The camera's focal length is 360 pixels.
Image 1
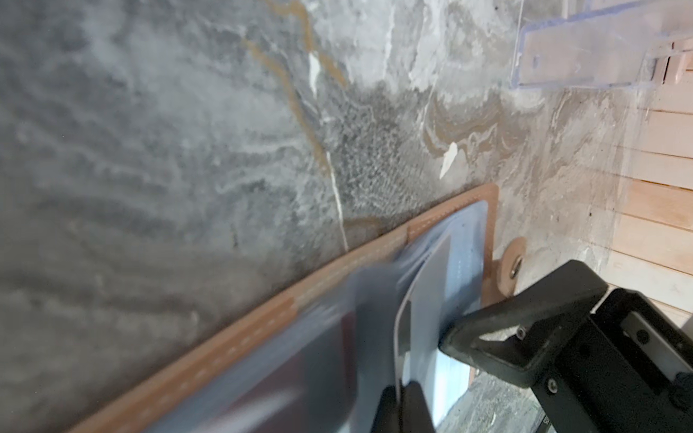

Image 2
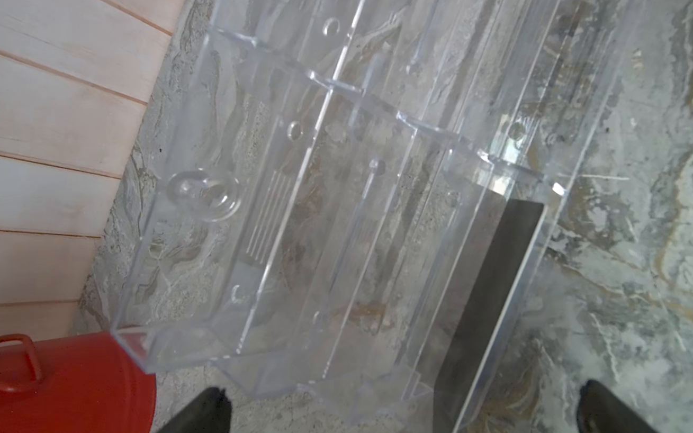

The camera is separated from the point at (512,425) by 13.9 cm.
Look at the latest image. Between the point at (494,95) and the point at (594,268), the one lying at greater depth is the point at (494,95).
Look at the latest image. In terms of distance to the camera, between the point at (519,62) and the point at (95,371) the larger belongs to the point at (95,371).
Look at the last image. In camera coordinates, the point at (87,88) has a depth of 35.5 cm.
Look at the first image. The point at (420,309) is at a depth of 11.9 cm.
